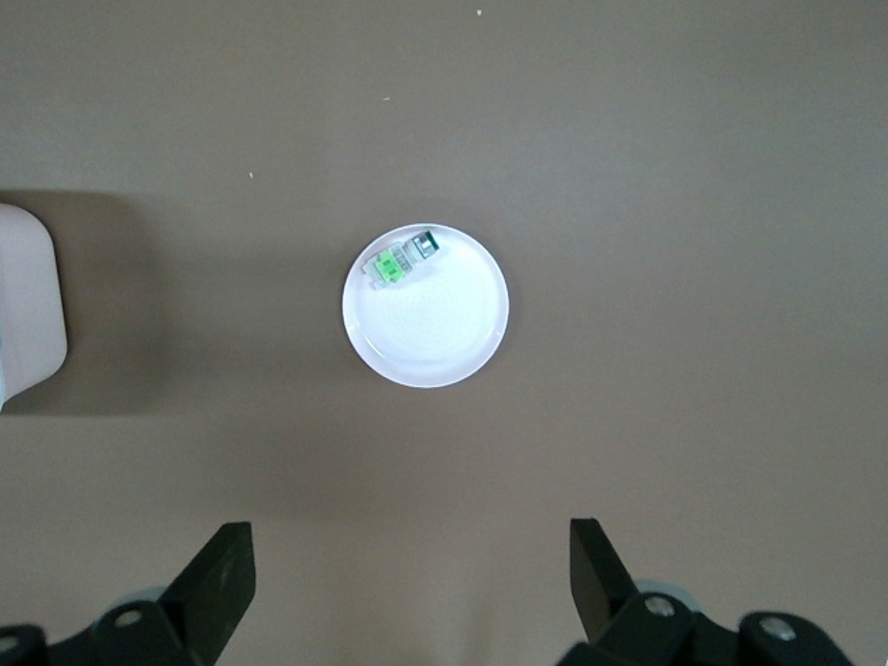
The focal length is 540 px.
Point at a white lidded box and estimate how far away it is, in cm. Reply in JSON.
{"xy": [28, 307], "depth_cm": 53.9}
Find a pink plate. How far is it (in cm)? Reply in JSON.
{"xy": [432, 335], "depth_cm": 62.0}
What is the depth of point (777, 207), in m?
0.59
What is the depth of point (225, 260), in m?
0.60
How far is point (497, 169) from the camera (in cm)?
58.4
